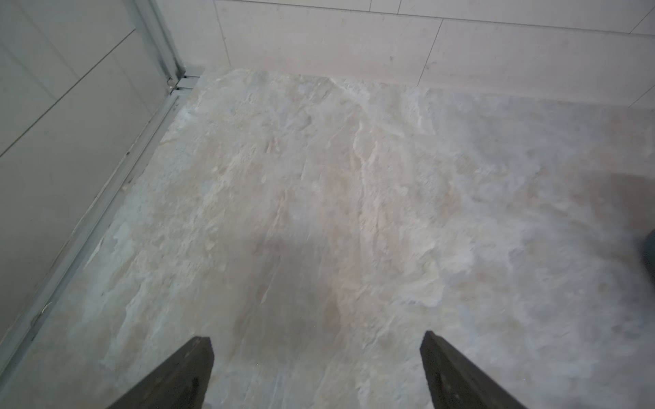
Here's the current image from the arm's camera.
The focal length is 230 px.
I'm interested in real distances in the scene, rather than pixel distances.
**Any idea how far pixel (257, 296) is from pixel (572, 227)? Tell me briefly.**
Somewhere around 0.307 m.

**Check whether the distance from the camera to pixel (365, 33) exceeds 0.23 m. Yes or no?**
Yes.

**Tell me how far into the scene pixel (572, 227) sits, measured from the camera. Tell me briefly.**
Looks like 0.225 m.

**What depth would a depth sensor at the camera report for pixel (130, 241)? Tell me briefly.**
The camera is 0.206 m from pixel (130, 241).

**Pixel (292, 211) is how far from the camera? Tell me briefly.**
Its depth is about 0.224 m.

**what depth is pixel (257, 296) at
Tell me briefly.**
Roughly 0.187 m.

